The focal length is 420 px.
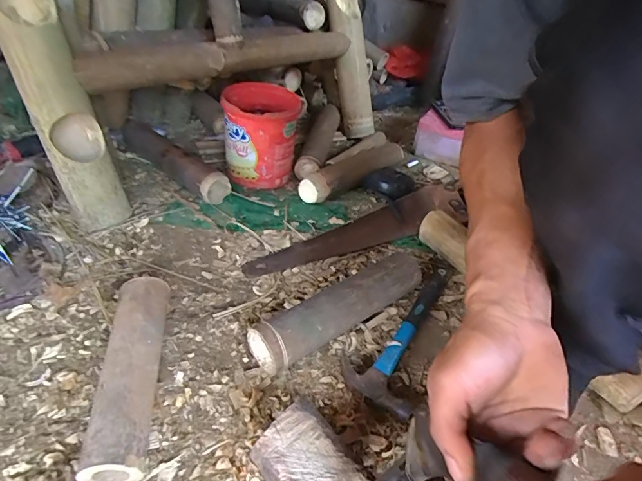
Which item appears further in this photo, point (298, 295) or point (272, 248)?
point (272, 248)

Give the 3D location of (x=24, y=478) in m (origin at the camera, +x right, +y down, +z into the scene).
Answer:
(-0.270, 0.217, 0.379)

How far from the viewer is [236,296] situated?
57.5 centimetres

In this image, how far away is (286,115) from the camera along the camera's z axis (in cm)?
70.8

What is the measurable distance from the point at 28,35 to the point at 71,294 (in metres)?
0.319

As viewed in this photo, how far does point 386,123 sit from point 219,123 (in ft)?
1.597

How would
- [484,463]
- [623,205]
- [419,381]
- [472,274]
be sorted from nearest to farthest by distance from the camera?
1. [623,205]
2. [484,463]
3. [472,274]
4. [419,381]

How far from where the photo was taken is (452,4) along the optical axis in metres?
1.192

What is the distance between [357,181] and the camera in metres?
0.797

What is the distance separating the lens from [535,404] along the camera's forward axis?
0.264m

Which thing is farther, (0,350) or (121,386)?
(0,350)

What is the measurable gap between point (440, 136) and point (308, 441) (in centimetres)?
75.2

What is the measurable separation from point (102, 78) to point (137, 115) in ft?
0.947

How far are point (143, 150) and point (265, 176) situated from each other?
0.225 meters

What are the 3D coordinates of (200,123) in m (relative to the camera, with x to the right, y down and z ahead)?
(-0.281, -0.274, 0.971)

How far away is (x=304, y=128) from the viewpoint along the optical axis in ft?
3.292

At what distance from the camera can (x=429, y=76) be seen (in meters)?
1.297

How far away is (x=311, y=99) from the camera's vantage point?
116.7cm

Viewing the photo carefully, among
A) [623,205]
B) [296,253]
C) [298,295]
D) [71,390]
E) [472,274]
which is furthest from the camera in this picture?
[296,253]

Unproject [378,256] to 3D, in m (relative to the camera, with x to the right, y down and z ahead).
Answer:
(0.094, 0.026, 0.681)

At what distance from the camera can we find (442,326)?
22.93 inches

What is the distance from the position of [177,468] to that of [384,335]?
28.9 cm

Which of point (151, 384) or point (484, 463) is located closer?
point (484, 463)
